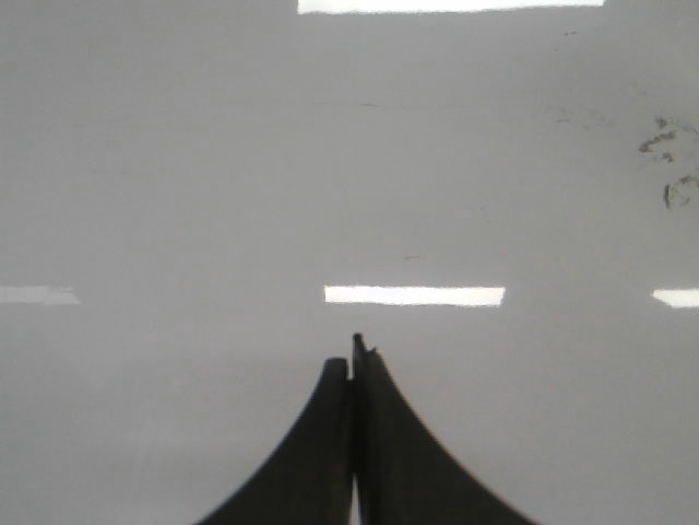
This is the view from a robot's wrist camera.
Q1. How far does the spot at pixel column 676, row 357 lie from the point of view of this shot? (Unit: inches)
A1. Estimated at 11.9 inches.

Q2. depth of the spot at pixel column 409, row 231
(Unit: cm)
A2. It's 32.8 centimeters away.

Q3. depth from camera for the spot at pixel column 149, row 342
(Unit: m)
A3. It's 0.328 meters away.

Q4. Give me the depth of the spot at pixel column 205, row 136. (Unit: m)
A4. I'd estimate 0.347 meters.

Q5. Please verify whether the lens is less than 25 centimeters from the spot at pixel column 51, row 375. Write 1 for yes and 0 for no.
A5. 0

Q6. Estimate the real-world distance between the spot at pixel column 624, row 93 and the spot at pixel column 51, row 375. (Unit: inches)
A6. Looks like 15.5 inches.

